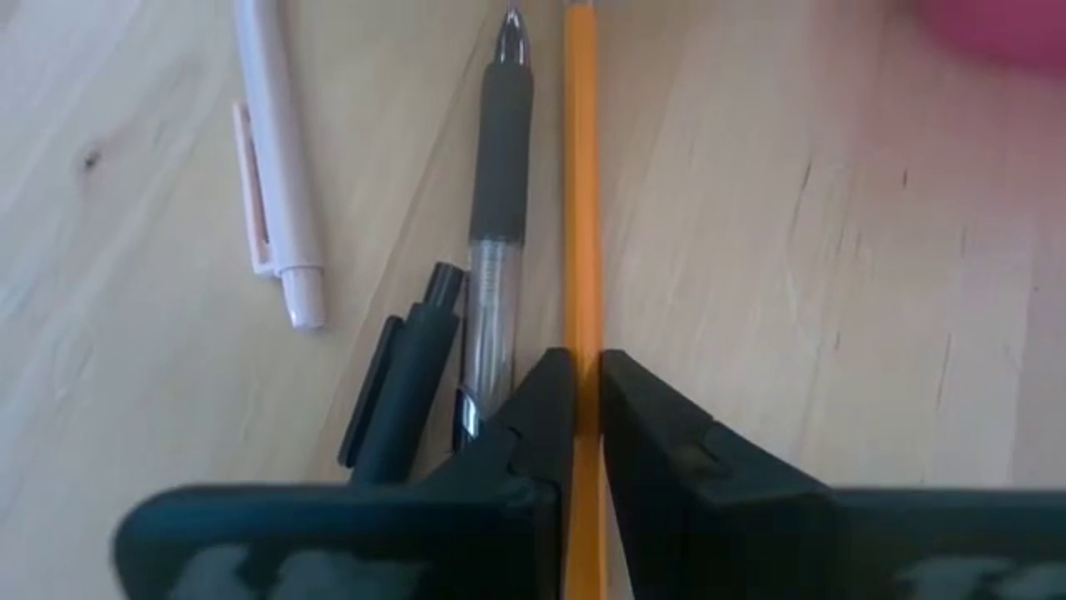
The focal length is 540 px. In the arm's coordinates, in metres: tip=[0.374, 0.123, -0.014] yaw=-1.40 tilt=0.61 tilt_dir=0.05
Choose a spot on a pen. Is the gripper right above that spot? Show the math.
Pen: pixel (278, 222)
Where the gripper would land: (581, 389)
Error right in the image ≈ -0.057 m
Error up in the image ≈ 0.028 m
Image right, in the arm's axes = (cos(yaw), sin(yaw)) = (cos(-1.40), sin(-1.40)) = (0.170, -0.985)
Image up, in the arm's axes = (-sin(yaw), cos(yaw)) = (0.985, 0.170)
Move = error right · image right + error up · image up = -0.057 · (0.170, -0.985) + 0.028 · (0.985, 0.170) = (0.018, 0.061) m
Goal = tip + move = (0.374, 0.123) + (0.018, 0.061) = (0.392, 0.184) m
Length of the move = √(0.018² + 0.061²) = 0.064 m
Lined up (within 0.02 m)? 0.064 ≥ 0.02, so no
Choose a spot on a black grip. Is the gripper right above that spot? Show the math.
Black grip: pixel (502, 177)
Where the gripper would land: (581, 389)
Error right in the image ≈ -0.017 m
Error up in the image ≈ 0.038 m
Image right, in the arm's axes = (cos(yaw), sin(yaw)) = (cos(-1.40), sin(-1.40)) = (0.170, -0.985)
Image up, in the arm's axes = (-sin(yaw), cos(yaw)) = (0.985, 0.170)
Move = error right · image right + error up · image up = -0.017 · (0.170, -0.985) + 0.038 · (0.985, 0.170) = (0.035, 0.023) m
Goal = tip + move = (0.374, 0.123) + (0.035, 0.023) = (0.409, 0.146) m
Length of the move = √(0.035² + 0.023²) = 0.042 m
Lined up (within 0.02 m)? 0.042 ≥ 0.02, so no
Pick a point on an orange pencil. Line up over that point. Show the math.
Orange pencil: pixel (587, 557)
Where the gripper would land: (581, 389)
Error right in the image ≈ 0.000 m
Error up in the image ≈ -0.030 m
Image right, in the arm's axes = (cos(yaw), sin(yaw)) = (cos(-1.40), sin(-1.40)) = (0.170, -0.985)
Image up, in the arm's axes = (-sin(yaw), cos(yaw)) = (0.985, 0.170)
Move = error right · image right + error up · image up = 0.000 · (0.170, -0.985) + (-0.030) · (0.985, 0.170) = (-0.030, -0.005) m
Goal = tip + move = (0.374, 0.123) + (-0.030, -0.005) = (0.344, 0.118) m
Length of the move = √((-0.030)² + (-0.005)²) = 0.030 m
Lined up before the move (within 0.02 m)? 0.030 ≥ 0.02, so no
